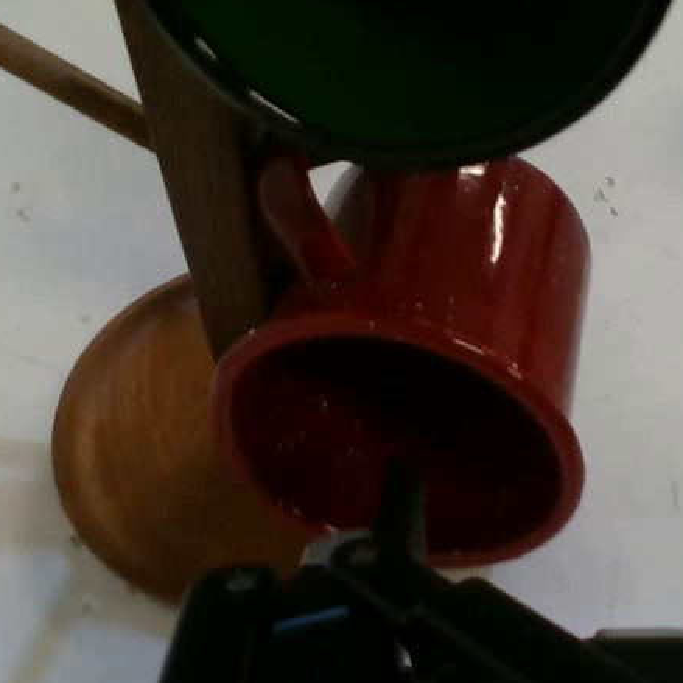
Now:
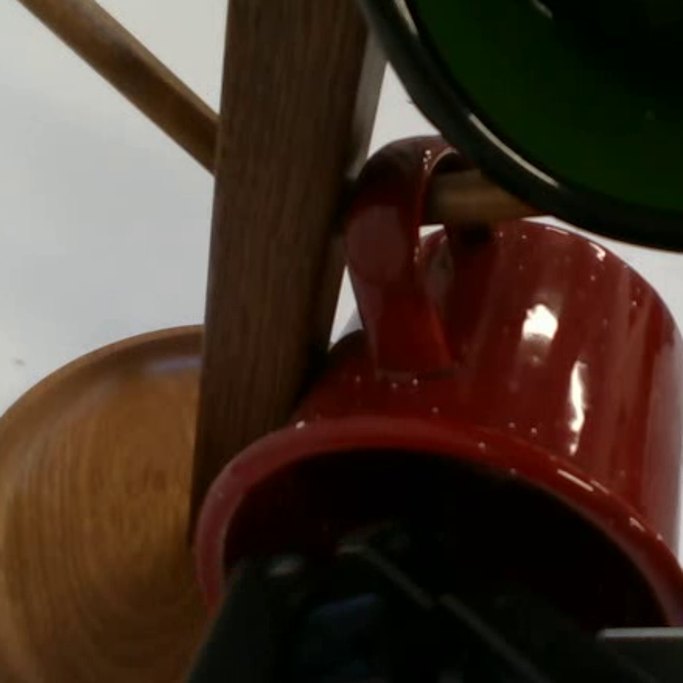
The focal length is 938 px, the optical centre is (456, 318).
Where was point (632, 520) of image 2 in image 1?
[497, 357]
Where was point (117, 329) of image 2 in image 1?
[156, 278]
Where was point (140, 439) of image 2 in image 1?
[186, 363]
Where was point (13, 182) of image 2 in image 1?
[51, 171]
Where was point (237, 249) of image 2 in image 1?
[189, 210]
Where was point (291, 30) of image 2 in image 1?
[171, 49]
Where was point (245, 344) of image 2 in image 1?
[220, 278]
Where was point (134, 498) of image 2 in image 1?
[188, 409]
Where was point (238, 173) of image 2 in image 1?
[171, 155]
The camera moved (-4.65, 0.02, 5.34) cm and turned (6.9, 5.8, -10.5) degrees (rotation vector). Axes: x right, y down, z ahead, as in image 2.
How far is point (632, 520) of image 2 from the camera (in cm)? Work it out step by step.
Same point in image 1: (497, 357)
Lens distortion: small
Corrected for the turn = (497, 357) rotated by (-6.9, -5.8, 10.5) degrees = (384, 469)
Disparity in x = 384 - 632 = -248 px
Pixels from centre = 384 - 456 = -72 px
Depth = (focal length × move right - pixels from centre × move ahead) / disparity = (938 × (-4.65) - (-72) × 5.34) / (-248) = (-4361.7 - (-384.48)) / (-248) = -3977.22 / (-248) = 16.0 cm
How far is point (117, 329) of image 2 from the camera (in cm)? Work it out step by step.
Same point in image 1: (156, 278)
Lens distortion: small
Corrected for the turn = (156, 278) rotated by (-6.9, -5.8, 10.5) degrees = (51, 326)
Disparity in x = 51 - 117 = -66 px
Pixels from centre = 51 - 456 = -405 px
Depth = (focal length × move right - pixels from centre × move ahead) / disparity = (938 × (-4.65) - (-405) × 5.34) / (-66) = (-4361.7 - (-2162.7)) / (-66) = -2199 / (-66) = 33.3 cm
